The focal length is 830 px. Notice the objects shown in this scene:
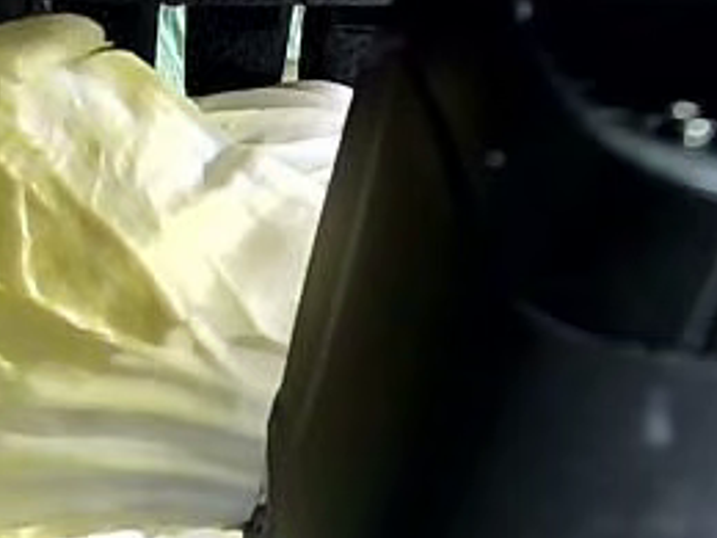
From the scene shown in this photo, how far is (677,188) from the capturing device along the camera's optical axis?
50 millimetres

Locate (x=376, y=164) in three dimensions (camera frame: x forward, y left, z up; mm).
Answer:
(62, -1, 8)

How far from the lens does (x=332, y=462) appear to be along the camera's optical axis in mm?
70

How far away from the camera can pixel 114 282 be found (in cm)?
9.2

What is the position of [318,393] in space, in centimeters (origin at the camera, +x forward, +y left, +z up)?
(7.2, 0.4, -1.0)

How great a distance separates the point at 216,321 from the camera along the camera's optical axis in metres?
0.10

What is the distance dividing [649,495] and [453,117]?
0.03 meters

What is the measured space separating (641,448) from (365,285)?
0.02 metres

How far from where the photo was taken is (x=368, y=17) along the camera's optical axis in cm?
9.8

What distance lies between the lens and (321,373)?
0.07 metres

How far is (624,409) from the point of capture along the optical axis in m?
0.06

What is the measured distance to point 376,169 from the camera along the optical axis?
6.2cm

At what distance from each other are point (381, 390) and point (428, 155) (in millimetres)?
18

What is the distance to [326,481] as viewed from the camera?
0.07 metres

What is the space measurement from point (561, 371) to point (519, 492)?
0.033 feet

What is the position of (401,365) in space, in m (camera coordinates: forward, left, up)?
(0.060, -0.003, -0.007)

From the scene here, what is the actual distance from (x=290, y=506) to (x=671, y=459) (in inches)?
1.33

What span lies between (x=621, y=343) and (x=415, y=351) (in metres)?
0.01
